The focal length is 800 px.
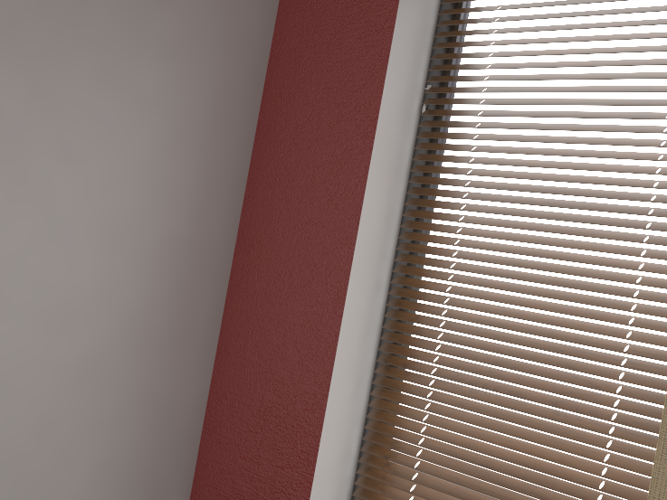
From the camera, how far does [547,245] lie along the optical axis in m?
2.16

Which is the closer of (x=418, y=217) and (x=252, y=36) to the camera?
(x=418, y=217)

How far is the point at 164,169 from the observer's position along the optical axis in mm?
2420

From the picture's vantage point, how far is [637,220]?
80.7 inches

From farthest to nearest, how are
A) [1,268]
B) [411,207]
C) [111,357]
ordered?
1. [411,207]
2. [111,357]
3. [1,268]

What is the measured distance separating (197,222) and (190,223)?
1.1 inches

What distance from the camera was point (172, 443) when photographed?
8.43ft

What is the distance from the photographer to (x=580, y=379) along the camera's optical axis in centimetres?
207

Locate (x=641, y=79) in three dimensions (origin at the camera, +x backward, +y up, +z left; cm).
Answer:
(-207, 44, -79)

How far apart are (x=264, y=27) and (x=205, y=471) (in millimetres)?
1474

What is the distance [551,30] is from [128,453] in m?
1.75

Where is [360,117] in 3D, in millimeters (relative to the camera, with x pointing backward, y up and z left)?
(-2414, 395, -81)

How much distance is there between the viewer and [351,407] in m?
2.44

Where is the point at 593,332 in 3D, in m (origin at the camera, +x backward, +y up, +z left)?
(-2.05, -0.21, -0.67)

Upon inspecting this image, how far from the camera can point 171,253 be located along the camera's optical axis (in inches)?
97.5

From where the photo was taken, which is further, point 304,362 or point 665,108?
point 304,362

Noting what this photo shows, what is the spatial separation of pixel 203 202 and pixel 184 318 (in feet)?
1.22

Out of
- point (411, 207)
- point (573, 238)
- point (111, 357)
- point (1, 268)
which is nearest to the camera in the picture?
point (1, 268)

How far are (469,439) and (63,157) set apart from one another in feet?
4.46

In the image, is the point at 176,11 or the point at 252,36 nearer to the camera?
the point at 176,11

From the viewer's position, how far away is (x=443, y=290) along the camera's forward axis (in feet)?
7.72

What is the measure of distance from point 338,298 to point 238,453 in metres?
0.62

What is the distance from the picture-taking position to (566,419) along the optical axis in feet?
6.80
